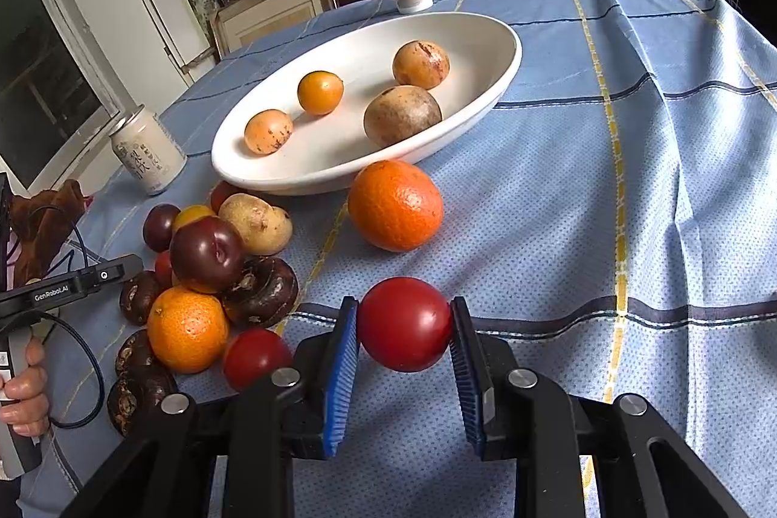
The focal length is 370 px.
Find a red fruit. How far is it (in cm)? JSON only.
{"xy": [156, 231], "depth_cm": 23.8}
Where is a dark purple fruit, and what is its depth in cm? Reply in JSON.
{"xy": [263, 294], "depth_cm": 16.7}
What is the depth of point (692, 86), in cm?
19.3
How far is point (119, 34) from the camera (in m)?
1.035
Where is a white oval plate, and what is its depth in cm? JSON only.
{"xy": [327, 149], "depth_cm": 26.4}
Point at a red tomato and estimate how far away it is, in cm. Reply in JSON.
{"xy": [404, 326], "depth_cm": 10.8}
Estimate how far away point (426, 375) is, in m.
0.137
